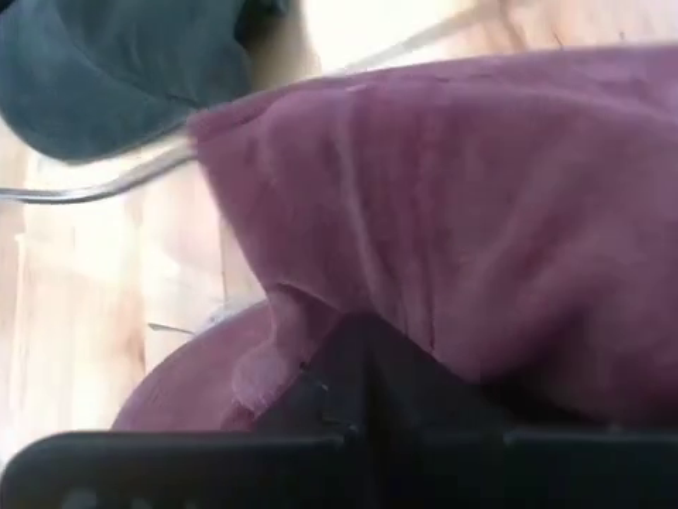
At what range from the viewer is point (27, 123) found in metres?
0.244

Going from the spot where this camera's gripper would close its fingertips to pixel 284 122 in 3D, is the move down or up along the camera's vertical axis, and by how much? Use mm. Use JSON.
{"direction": "up", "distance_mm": 57}

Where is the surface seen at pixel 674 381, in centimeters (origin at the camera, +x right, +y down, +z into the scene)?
(7.2, 2.7, 10.0)

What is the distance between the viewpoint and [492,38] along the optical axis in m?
0.172

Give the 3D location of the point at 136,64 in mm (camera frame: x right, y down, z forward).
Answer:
(-90, -85, 199)

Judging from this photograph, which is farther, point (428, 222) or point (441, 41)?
point (441, 41)

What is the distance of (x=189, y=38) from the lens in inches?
7.18

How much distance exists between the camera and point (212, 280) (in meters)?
0.195

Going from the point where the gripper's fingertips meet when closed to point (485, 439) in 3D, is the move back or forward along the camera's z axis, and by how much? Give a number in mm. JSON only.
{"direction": "back", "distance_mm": 62}

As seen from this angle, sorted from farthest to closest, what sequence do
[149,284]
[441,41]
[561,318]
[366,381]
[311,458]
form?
[149,284], [441,41], [561,318], [366,381], [311,458]

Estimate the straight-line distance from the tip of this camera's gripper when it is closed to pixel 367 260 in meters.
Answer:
0.023

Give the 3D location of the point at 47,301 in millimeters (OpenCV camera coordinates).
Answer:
(-155, 25, 235)

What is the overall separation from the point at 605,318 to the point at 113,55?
21.6cm

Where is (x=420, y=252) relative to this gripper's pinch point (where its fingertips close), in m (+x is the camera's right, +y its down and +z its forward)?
(0.015, -0.020, 0.013)

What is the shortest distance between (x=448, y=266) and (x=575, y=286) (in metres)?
0.030

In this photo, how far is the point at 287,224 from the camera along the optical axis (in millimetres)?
132

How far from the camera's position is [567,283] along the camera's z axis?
109mm

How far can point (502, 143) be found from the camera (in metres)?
0.119

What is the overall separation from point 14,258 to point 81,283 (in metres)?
0.063

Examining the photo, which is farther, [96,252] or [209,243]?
[96,252]

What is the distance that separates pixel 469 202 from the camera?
12.0 cm

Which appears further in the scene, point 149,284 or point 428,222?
point 149,284

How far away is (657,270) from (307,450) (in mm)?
101

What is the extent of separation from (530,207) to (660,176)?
2.8 centimetres

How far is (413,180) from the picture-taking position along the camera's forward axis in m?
0.123

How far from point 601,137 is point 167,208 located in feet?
0.585

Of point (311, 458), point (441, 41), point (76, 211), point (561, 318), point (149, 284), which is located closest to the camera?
point (311, 458)
